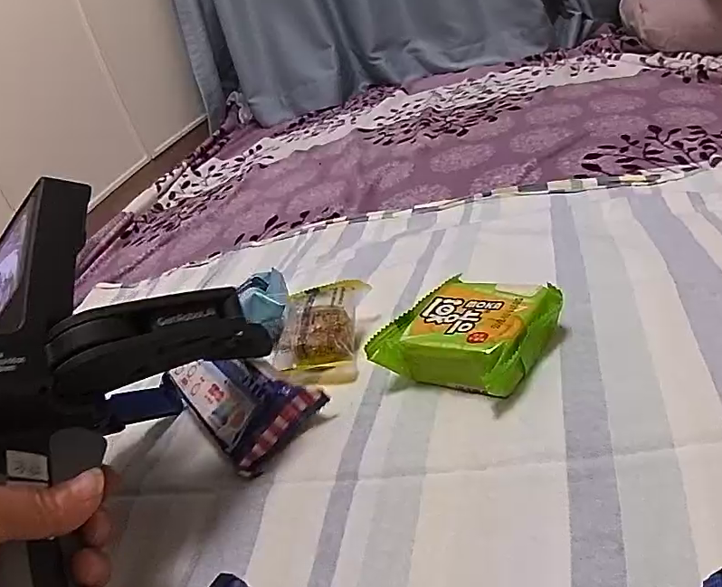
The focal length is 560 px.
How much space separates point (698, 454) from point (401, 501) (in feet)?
0.376

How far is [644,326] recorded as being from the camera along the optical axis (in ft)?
0.787

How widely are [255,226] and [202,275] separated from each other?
5.93 inches

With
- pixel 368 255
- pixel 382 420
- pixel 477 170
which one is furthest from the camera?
pixel 477 170

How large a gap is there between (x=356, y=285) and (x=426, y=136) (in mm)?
662

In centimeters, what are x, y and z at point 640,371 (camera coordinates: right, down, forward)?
(11.8, 3.0, 21.4)

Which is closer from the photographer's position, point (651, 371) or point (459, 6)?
point (651, 371)

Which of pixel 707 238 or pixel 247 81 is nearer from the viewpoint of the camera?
pixel 707 238

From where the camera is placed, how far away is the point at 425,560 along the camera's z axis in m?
0.175

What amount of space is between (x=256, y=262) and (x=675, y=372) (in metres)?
0.557

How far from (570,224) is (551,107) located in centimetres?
59.9

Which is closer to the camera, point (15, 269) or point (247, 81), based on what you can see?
point (15, 269)

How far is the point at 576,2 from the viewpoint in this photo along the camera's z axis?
1.208 metres

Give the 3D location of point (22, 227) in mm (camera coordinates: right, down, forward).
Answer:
(-151, -37, 214)

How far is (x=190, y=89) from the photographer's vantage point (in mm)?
1475

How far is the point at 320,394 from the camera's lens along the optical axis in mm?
267

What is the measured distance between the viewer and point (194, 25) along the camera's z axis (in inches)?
55.27

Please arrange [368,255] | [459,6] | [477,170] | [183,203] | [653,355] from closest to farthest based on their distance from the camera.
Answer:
1. [653,355]
2. [368,255]
3. [477,170]
4. [183,203]
5. [459,6]

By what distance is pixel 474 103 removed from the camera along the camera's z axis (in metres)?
1.040

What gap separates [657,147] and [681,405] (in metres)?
0.570

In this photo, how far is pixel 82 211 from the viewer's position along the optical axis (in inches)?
9.19

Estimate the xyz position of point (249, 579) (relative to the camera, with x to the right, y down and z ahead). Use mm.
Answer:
(-49, 109, 198)

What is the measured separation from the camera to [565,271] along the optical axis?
1.035 ft
